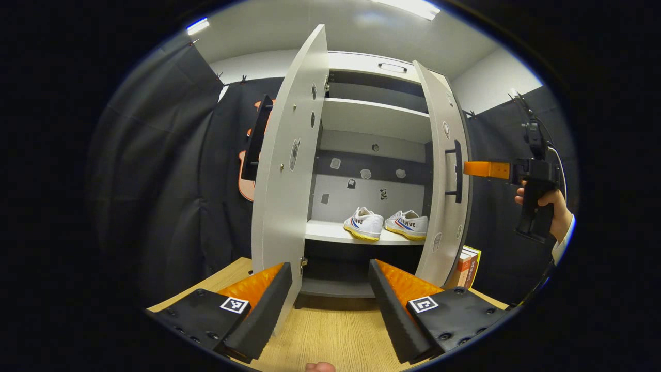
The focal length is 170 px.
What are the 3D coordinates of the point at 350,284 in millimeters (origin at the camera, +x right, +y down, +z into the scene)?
(70, 362, 468)

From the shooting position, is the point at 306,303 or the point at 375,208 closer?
the point at 306,303

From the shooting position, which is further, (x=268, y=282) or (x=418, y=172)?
(x=418, y=172)

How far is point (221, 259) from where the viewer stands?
77.4cm

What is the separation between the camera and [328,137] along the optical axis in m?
0.677

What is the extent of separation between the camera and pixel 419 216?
25.49 inches

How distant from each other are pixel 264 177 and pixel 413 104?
72.5cm

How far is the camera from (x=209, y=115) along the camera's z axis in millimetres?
710

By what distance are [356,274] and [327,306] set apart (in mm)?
181

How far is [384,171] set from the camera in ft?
2.185

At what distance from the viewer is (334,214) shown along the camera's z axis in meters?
0.676

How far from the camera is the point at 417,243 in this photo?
1.325ft

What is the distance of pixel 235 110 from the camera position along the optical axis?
2.802 feet

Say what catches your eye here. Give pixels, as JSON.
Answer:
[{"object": "wooden floor", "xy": [330, 336]}]

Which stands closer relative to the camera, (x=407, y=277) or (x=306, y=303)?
(x=407, y=277)

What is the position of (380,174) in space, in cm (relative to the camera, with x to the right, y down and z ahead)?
(21.6, -7.2, 66.7)

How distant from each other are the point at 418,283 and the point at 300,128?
0.890 feet

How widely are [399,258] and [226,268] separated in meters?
0.841
